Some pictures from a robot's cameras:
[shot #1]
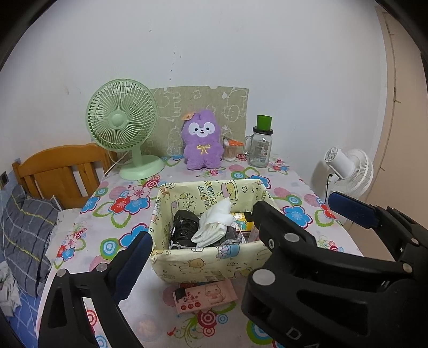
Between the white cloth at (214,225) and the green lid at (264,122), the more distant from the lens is the green lid.
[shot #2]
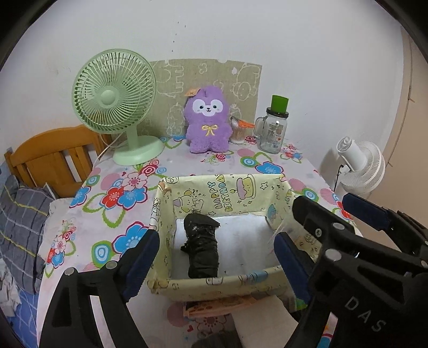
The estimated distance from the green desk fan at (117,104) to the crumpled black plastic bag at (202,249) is 33.6 centimeters.
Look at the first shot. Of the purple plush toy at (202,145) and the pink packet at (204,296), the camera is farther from the purple plush toy.
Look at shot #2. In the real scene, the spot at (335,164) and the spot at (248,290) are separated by 93.0 centimeters, point to point.
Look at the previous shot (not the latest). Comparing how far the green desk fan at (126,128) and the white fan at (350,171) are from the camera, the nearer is the green desk fan.
